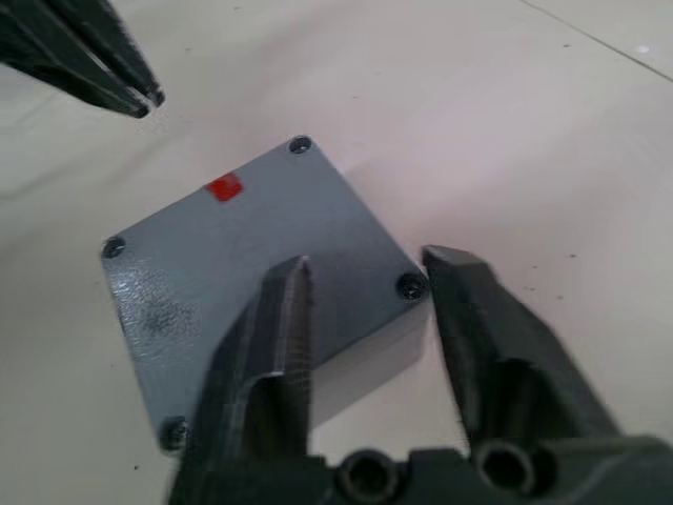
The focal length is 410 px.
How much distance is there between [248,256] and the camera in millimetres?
112

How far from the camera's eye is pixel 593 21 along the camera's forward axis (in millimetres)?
225

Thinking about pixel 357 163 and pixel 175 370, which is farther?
pixel 357 163

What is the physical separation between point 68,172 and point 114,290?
0.147 m

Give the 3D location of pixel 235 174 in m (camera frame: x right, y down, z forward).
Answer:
(-0.032, -0.024, 0.129)

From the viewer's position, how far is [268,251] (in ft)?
0.364

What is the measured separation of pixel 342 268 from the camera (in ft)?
0.343

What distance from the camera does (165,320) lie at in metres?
0.110

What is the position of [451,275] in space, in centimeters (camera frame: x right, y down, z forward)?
(2.5, 0.5, 8.8)

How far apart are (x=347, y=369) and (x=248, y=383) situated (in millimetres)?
49

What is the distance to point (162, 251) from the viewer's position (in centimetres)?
12.1

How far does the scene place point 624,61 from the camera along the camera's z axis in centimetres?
20.6

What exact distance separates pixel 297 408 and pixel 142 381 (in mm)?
54

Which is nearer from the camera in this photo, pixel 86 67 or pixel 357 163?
pixel 86 67

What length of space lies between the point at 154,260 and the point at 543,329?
0.336 feet

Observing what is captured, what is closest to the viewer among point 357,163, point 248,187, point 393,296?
point 393,296

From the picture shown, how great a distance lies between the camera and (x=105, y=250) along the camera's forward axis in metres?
0.125

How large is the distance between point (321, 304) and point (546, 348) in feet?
0.168

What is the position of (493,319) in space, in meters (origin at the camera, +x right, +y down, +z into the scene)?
(0.026, 0.011, 0.069)

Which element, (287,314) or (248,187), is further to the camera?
(248,187)

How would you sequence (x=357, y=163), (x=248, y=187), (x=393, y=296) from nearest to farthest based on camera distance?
(x=393, y=296), (x=248, y=187), (x=357, y=163)

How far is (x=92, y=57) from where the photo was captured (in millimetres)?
95

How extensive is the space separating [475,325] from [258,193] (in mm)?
78
